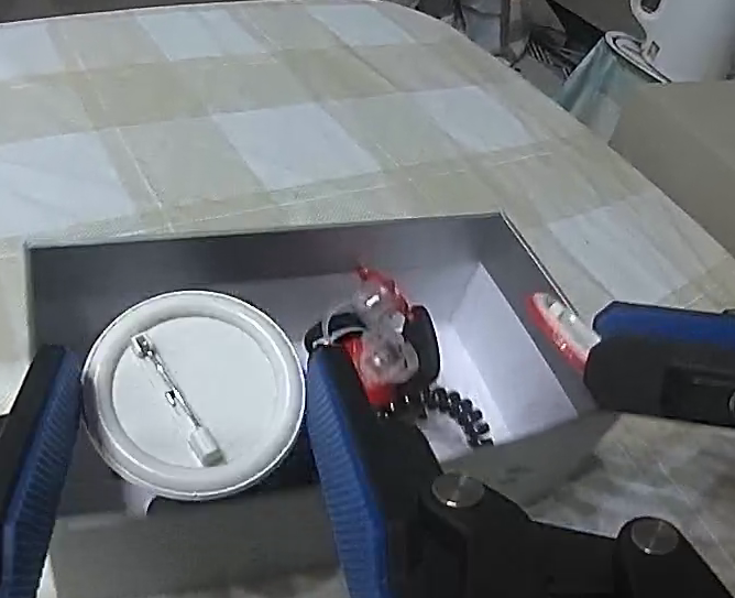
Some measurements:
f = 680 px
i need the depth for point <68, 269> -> 20.3 cm
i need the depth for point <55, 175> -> 31.1 cm
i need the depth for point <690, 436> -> 30.6 cm
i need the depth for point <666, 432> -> 30.4 cm
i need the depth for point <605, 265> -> 38.5 cm
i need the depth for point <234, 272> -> 23.6 cm
